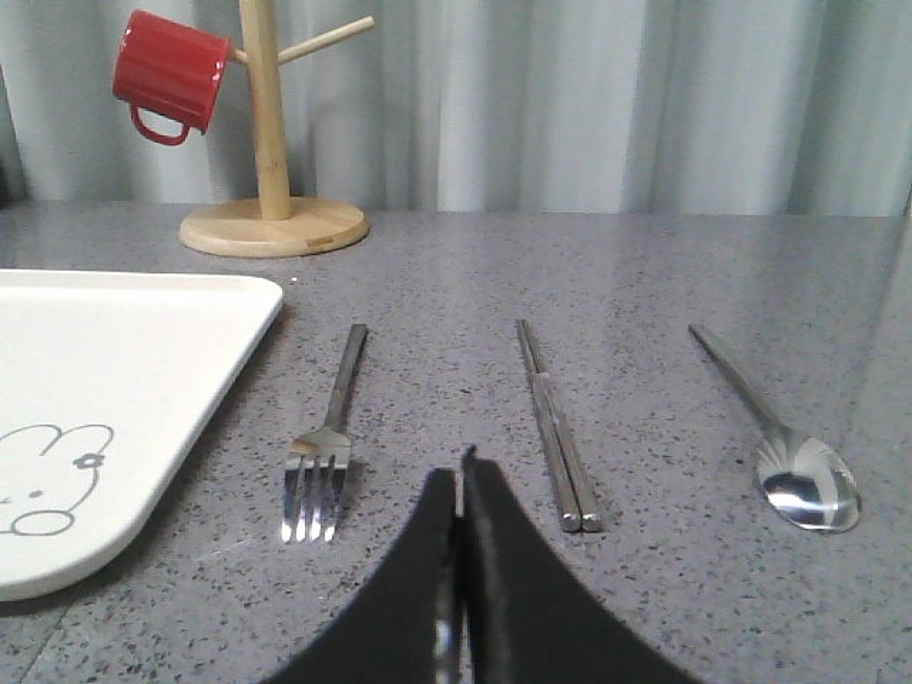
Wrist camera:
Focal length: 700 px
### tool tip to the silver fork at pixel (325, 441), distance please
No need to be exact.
Looks like 17 cm.

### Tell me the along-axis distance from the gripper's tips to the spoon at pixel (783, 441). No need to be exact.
17 cm or so.

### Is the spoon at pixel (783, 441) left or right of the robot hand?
The spoon at pixel (783, 441)? right.

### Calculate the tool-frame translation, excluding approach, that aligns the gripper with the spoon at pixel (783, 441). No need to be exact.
Aligning the claw with the spoon at pixel (783, 441) in gripper coordinates takes 14 cm right and 8 cm down.

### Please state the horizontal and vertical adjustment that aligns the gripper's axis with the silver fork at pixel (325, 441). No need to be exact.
It's 5 cm left and 7 cm down in the gripper's frame.

